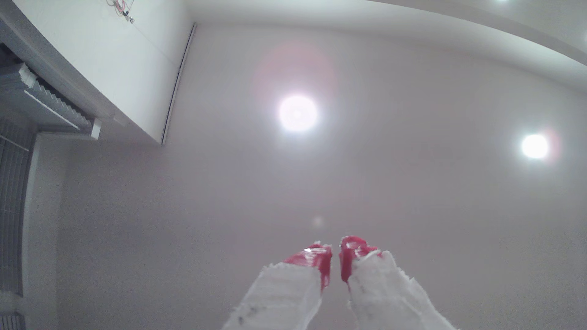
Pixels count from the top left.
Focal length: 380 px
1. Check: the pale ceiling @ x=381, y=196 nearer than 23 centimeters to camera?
No.
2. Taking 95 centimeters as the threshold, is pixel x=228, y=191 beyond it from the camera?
No.
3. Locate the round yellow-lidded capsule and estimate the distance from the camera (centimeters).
I'd need a view that shows the round yellow-lidded capsule, and this one doesn't.
